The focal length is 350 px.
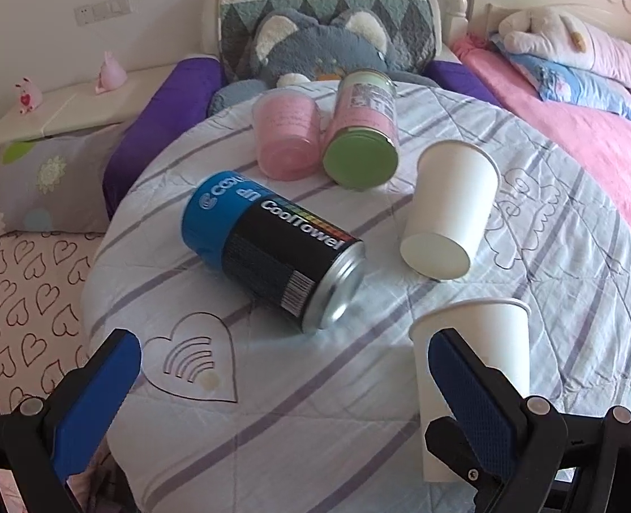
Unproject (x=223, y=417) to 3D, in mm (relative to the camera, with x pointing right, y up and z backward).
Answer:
(-51, -94, -181)

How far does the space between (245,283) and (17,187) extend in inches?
41.19

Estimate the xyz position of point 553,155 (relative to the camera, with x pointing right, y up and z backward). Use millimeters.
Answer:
(307, 120, -354)

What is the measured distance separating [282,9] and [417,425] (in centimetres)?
102.7

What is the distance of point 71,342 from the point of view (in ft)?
2.045

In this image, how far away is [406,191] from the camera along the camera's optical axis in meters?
0.305

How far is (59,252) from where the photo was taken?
0.775m

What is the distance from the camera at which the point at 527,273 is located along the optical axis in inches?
9.76

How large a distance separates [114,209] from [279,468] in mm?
609

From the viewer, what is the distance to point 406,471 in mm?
163

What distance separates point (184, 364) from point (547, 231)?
0.320 meters

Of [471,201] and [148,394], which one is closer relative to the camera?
[148,394]

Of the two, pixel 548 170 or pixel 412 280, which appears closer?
pixel 412 280

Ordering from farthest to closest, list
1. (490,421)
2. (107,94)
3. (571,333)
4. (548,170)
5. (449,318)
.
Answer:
(107,94)
(548,170)
(571,333)
(449,318)
(490,421)

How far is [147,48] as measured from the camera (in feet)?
3.369

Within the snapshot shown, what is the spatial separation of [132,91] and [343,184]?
105.2 cm

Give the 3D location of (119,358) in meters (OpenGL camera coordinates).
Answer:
(-0.059, -0.032, -0.091)

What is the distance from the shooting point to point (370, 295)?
23.6cm

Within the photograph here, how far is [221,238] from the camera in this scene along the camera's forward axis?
203 mm

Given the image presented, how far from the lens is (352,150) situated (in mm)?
277

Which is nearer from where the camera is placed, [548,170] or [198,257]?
[198,257]

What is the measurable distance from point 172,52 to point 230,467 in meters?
1.335

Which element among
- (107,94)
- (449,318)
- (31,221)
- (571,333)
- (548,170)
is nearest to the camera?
(449,318)
